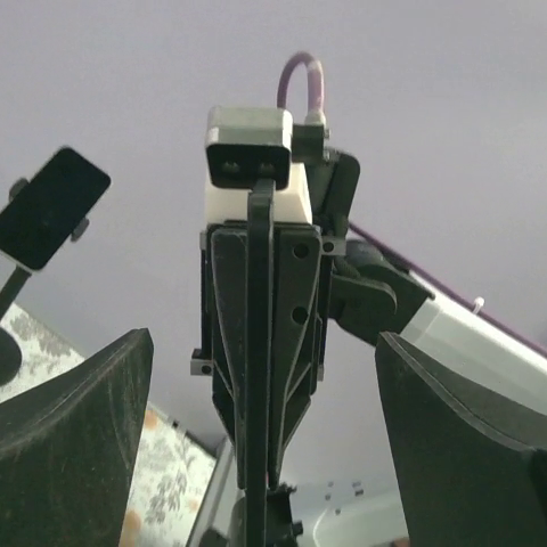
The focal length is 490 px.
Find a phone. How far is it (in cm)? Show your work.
Position in the image: (27, 233)
Edges: (8, 255), (87, 161)
Apparent size = √((87 - 8)² + (255 - 161)²) = 123 px
Physical size ≈ 13.8 cm
Distance from the camera = focal length · physical size / apparent size = 490 · 13.8 / 123 = 55.0 cm
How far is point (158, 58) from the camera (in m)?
0.699
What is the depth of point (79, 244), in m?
0.763
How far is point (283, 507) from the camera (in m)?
0.461
